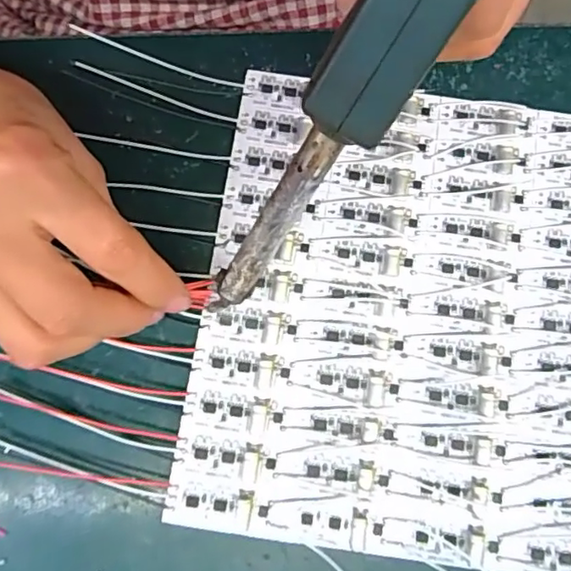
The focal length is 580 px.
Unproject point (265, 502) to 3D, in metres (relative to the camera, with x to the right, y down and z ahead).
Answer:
(-0.007, 0.085, 0.247)

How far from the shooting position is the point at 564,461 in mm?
241

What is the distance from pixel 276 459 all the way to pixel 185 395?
4.6 cm

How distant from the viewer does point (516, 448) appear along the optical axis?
24.2 centimetres

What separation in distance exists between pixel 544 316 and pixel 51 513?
0.221m

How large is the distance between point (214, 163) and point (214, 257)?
0.043m

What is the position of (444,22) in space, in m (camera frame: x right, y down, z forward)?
(0.043, -0.071, 0.146)

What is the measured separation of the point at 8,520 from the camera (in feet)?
0.842

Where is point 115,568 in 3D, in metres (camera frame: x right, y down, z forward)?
(-0.066, 0.110, 0.252)

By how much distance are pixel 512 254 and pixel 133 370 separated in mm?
172

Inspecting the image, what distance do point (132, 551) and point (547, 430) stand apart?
6.90 inches

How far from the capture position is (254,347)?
25.4 centimetres

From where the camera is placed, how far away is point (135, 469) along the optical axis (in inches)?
10.07

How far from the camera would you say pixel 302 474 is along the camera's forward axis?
24.7 centimetres

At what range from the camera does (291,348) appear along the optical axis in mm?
253

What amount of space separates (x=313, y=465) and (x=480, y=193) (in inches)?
5.41

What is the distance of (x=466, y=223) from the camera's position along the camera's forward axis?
253 mm

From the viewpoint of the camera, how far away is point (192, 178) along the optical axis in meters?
0.264
